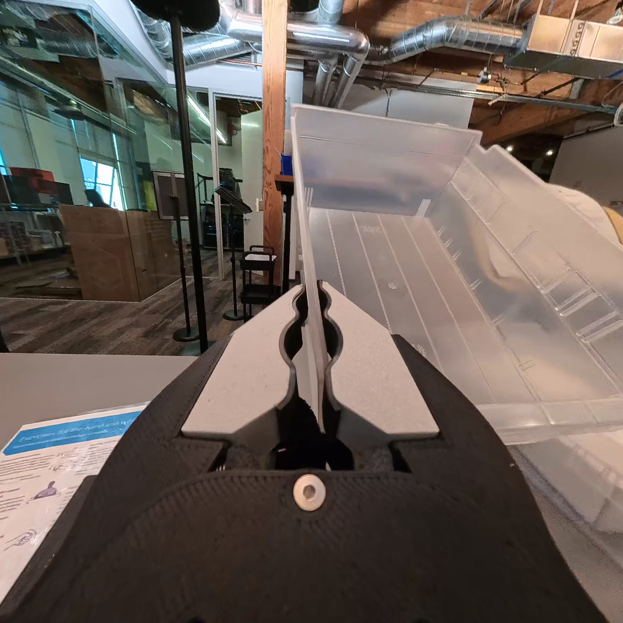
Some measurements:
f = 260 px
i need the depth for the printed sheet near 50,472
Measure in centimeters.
34.4 centimeters
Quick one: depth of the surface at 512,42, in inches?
100.3 inches
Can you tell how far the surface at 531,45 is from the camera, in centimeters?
248.7 centimeters
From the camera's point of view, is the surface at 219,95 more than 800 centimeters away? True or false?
False
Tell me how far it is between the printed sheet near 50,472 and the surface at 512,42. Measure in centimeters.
426.1 centimeters
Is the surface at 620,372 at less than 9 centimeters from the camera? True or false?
False
